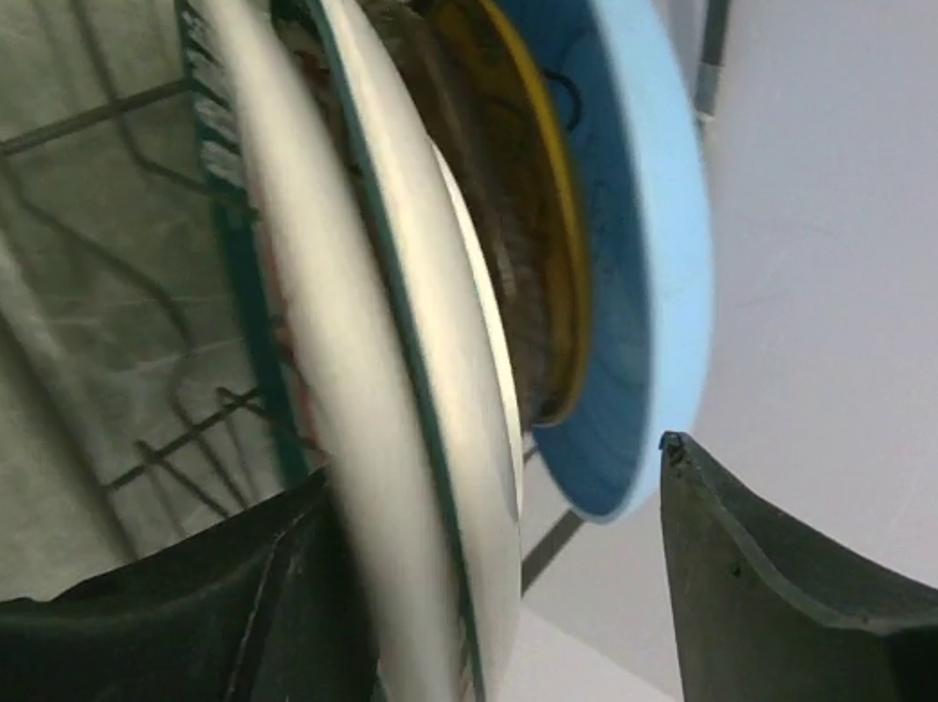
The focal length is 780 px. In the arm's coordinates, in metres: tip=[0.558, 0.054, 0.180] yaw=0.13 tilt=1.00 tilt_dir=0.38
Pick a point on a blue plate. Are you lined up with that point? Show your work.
Blue plate: pixel (611, 195)
Where the gripper would land if lowered straight down: (62, 222)
Error right in the picture ≈ 0.059 m
Error up in the picture ≈ 0.024 m
Picture right, in the arm's axes = (cos(yaw), sin(yaw)) = (cos(0.13), sin(0.13)) = (0.992, 0.130)
Picture up, in the arm's axes = (-sin(yaw), cos(yaw)) = (-0.130, 0.992)
Move = error right × picture right + error up × picture up = 0.059 × (0.992, 0.130) + 0.024 × (-0.130, 0.992) = (0.055, 0.031) m
New position = tip + move = (0.558, 0.054) + (0.055, 0.031) = (0.613, 0.085) m
Length of the move = √(0.055² + 0.031²) = 0.063 m
Lined up (within 0.02 m)? 0.063 ≥ 0.02, so no
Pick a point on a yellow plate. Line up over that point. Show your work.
Yellow plate: pixel (530, 195)
Where the gripper would land if lowered straight down: (62, 222)
Error right in the picture ≈ 0.062 m
Error up in the picture ≈ 0.016 m
Picture right, in the arm's axes = (cos(yaw), sin(yaw)) = (cos(0.13), sin(0.13)) = (0.992, 0.130)
Picture up, in the arm's axes = (-sin(yaw), cos(yaw)) = (-0.130, 0.992)
Move = error right × picture right + error up × picture up = 0.062 × (0.992, 0.130) + 0.016 × (-0.130, 0.992) = (0.059, 0.024) m
New position = tip + move = (0.558, 0.054) + (0.059, 0.024) = (0.617, 0.078) m
Length of the move = √(0.059² + 0.024²) = 0.064 m
Lined up to begin with (within 0.02 m)? 0.064 ≥ 0.02, so no
